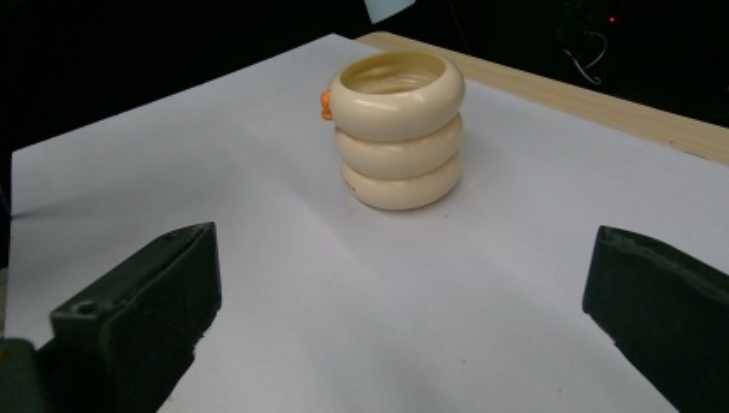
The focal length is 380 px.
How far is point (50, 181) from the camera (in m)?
0.42
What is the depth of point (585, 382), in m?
0.19
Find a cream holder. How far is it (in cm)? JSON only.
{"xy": [392, 95], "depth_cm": 24.5}
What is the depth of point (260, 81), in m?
0.55
